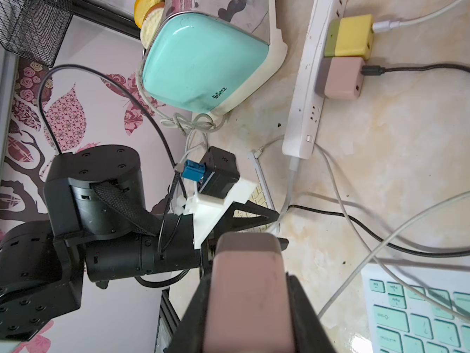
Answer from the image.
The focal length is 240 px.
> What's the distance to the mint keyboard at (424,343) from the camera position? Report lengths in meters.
I'd estimate 0.197 m.
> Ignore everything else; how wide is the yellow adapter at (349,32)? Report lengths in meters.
It measures about 0.055 m.
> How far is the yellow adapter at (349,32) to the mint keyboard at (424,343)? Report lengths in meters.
It's about 0.293 m.
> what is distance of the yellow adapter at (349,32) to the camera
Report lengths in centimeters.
Maybe 27.3 cm.
